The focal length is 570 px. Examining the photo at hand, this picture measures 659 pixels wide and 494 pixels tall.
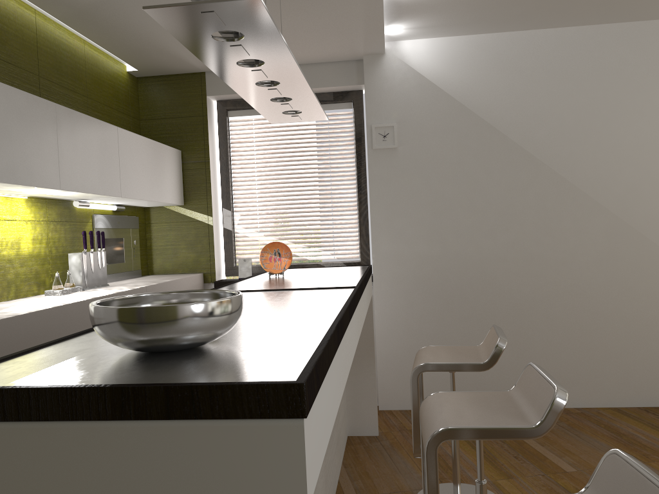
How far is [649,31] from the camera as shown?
13.2 feet

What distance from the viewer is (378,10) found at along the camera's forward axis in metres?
3.40

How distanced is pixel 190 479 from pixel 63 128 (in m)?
2.50

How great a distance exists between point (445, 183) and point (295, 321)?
2.97 metres

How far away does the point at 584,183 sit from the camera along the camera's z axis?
13.5 feet

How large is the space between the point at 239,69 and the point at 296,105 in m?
0.68

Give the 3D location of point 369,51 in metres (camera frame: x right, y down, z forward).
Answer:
(0.29, -1.43, 4.15)

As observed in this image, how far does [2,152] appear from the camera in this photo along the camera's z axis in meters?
2.42

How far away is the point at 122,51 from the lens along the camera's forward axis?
392 centimetres

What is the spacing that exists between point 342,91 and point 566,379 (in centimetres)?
276

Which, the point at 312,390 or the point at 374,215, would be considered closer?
the point at 312,390

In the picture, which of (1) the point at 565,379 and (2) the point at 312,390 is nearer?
(2) the point at 312,390

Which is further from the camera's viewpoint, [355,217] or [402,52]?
[355,217]

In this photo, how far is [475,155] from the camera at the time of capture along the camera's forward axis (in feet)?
13.7

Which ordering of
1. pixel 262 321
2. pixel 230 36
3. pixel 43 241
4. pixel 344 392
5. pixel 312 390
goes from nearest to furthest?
1. pixel 312 390
2. pixel 262 321
3. pixel 230 36
4. pixel 43 241
5. pixel 344 392

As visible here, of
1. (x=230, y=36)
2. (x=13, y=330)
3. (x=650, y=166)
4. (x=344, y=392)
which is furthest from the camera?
(x=650, y=166)

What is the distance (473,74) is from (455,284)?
154 cm

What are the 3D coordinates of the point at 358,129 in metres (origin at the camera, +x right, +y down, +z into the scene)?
(0.23, -0.93, 4.54)

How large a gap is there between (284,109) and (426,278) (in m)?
1.93

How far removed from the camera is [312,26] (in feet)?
11.8

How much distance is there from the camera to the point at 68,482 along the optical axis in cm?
90

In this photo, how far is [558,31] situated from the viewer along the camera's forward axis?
13.4 ft

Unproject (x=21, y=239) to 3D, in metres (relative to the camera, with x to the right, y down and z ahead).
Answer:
(-1.64, -0.04, 3.04)
